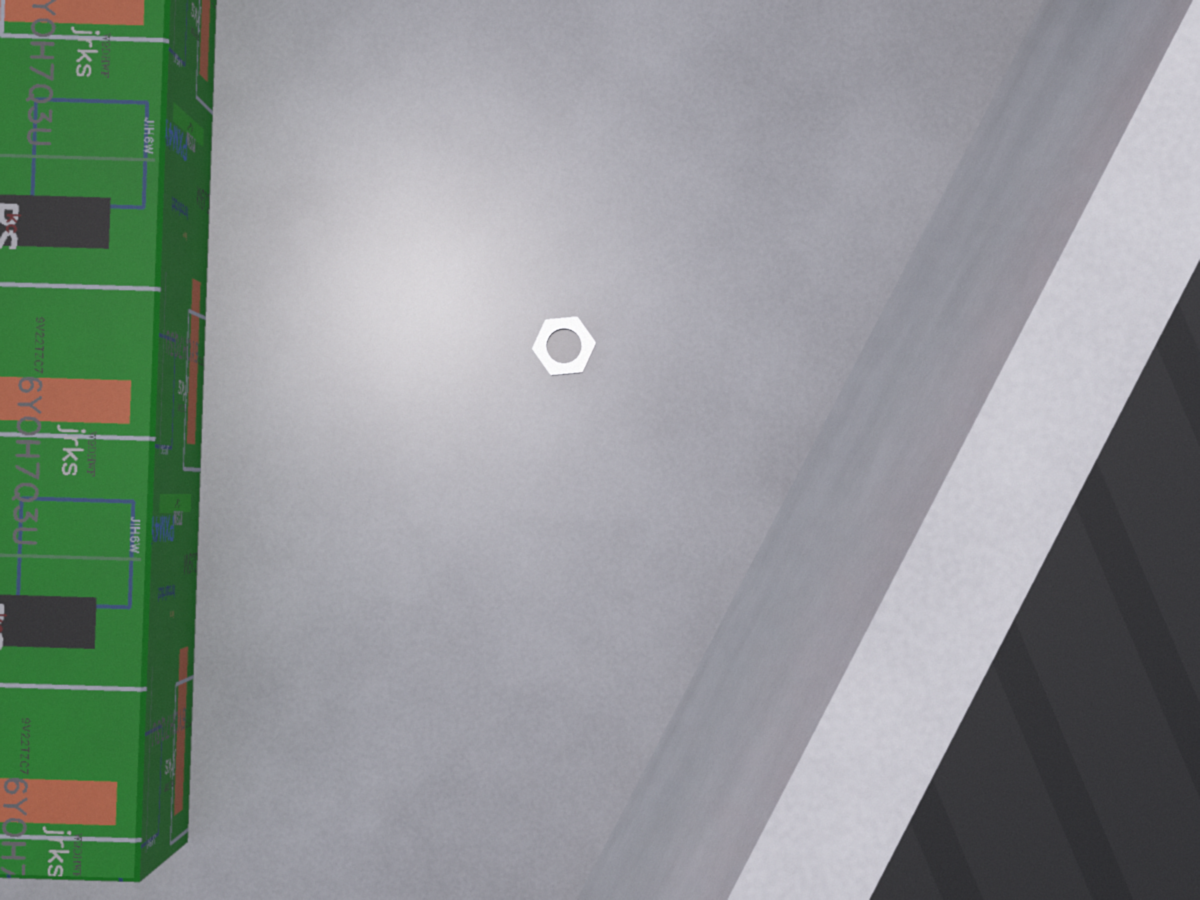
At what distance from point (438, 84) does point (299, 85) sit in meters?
0.025

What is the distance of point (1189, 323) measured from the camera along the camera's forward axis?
1.231ft

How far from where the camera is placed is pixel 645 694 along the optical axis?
37.1 centimetres

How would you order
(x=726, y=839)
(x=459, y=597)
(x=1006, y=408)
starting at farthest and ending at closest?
(x=459, y=597), (x=726, y=839), (x=1006, y=408)

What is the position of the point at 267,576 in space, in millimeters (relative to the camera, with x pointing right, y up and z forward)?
(-59, -23, 371)

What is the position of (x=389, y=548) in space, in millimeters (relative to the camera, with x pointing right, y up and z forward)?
(-38, -18, 371)

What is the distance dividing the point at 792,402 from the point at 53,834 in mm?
146

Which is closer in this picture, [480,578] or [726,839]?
[726,839]

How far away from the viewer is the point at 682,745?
325mm

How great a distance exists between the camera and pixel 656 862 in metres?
0.279

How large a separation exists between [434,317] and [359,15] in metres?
0.056

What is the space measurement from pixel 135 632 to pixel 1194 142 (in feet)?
0.631

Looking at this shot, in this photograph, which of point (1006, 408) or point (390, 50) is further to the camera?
point (390, 50)

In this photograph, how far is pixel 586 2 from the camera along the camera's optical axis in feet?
1.224

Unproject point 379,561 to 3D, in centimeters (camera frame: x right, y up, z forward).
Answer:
(-3.9, -2.0, 37.1)

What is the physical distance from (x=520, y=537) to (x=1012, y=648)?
0.297 ft

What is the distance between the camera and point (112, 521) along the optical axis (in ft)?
1.087

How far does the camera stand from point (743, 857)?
0.680 ft

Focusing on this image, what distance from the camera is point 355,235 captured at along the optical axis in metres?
0.372

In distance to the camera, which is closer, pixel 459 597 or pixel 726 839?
pixel 726 839

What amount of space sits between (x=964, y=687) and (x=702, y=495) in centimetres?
16.9

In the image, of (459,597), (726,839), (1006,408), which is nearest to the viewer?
(1006,408)

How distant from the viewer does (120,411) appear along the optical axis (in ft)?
1.088
